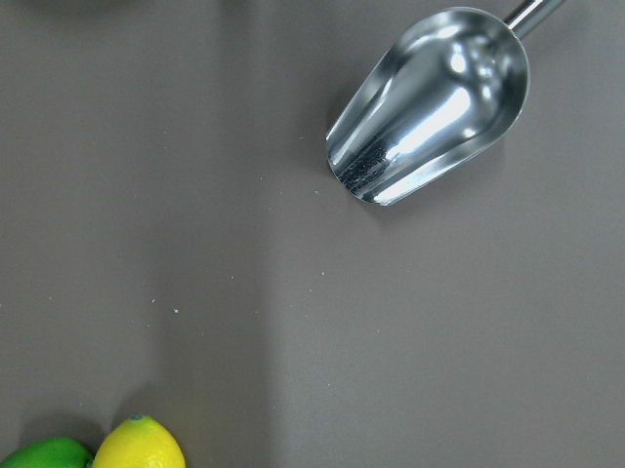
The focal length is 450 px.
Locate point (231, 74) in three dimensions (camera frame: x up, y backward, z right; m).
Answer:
(0.122, -0.349, -0.063)

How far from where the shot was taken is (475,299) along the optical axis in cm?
35.1

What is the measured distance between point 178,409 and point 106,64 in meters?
0.277

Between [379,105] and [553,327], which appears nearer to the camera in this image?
[379,105]

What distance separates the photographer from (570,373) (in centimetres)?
35.2

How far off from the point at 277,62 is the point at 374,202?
13.1 cm

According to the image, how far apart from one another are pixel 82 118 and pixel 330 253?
220 millimetres

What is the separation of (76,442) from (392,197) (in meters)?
0.305

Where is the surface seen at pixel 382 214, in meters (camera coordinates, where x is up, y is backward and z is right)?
(0.014, -0.350, 0.053)

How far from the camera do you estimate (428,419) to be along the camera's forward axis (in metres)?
0.355

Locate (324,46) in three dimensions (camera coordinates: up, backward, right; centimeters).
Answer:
(14.4, -34.7, 0.8)

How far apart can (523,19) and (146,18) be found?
0.275 meters

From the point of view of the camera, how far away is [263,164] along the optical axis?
0.351 m

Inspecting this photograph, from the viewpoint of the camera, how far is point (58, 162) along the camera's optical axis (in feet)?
1.161

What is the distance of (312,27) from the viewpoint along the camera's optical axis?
0.347 m

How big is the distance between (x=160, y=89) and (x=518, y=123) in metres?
0.277

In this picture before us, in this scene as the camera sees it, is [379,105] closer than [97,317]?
Yes

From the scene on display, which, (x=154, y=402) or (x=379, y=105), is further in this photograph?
(x=154, y=402)

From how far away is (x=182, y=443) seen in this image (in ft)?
1.178

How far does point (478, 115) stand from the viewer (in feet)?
1.066

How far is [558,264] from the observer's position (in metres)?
0.349
